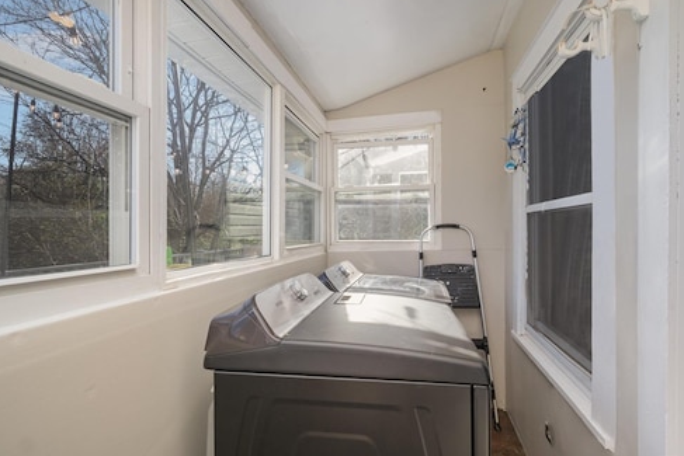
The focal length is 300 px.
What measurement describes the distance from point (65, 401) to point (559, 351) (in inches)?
76.9

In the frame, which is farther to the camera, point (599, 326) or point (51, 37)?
point (599, 326)

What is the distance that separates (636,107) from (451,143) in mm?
1621

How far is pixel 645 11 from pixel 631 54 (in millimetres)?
115

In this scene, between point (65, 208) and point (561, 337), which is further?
point (561, 337)

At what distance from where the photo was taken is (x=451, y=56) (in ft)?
7.77

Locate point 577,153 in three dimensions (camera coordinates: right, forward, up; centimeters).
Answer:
(110, 137, 34)

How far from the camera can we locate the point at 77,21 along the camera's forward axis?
88 centimetres

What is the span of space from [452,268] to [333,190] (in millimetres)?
1268

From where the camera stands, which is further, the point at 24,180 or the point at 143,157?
the point at 143,157

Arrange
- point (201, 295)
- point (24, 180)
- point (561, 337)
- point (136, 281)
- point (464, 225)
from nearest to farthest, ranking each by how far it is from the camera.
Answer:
point (24, 180) < point (136, 281) < point (201, 295) < point (561, 337) < point (464, 225)

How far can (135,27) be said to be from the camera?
3.30ft

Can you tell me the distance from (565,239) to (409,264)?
4.06 ft

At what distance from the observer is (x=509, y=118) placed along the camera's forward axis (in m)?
2.19

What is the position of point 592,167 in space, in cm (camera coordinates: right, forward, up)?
(100, 117, 24)

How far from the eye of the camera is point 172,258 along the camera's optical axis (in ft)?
3.79

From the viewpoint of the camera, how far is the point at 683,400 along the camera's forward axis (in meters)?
0.73

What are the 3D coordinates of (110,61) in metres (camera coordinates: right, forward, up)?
(-0.68, 0.95, 0.49)

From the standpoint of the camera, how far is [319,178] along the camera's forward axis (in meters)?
2.77

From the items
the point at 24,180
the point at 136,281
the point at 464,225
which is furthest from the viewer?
the point at 464,225

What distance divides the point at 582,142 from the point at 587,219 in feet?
1.18

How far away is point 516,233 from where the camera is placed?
2.01 meters

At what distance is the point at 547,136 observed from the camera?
5.63 ft
